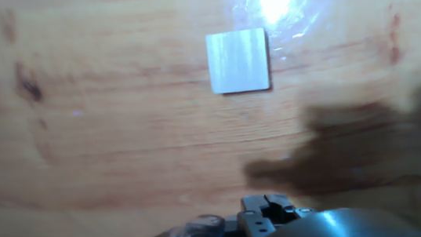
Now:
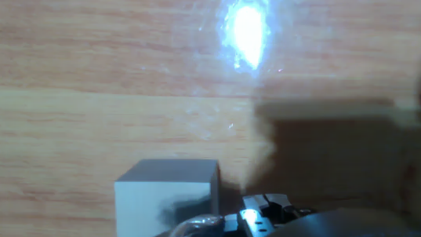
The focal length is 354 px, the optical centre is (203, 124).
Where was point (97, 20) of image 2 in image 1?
out of view
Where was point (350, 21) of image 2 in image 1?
out of view
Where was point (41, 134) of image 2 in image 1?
[147, 32]
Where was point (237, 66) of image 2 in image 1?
out of view
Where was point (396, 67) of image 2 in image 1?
out of view
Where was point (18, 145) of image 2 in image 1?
[132, 41]
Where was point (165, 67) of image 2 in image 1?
out of view
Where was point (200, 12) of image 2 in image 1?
out of view
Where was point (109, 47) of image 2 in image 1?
out of view
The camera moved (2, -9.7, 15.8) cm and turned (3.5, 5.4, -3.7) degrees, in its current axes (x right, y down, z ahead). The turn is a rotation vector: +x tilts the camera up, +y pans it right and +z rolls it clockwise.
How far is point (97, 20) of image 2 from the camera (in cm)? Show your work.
Match in image 1: out of view, so can't triangulate
Depth by eye ~ 25.1 cm
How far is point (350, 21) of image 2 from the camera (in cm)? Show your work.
Match in image 1: out of view, so can't triangulate
Depth by eye ~ 22.7 cm
